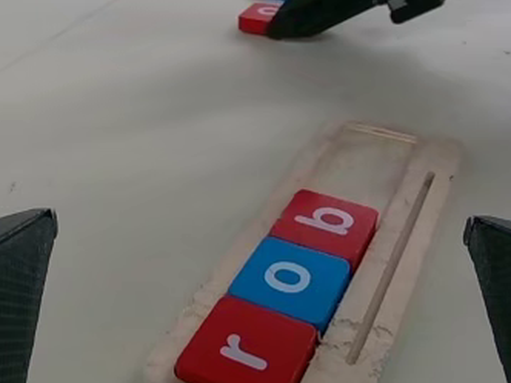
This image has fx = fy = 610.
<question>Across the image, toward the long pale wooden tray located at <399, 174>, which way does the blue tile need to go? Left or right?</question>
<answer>right</answer>
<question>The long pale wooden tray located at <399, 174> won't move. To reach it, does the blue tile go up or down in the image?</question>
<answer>up</answer>
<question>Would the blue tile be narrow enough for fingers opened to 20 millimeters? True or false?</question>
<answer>false</answer>
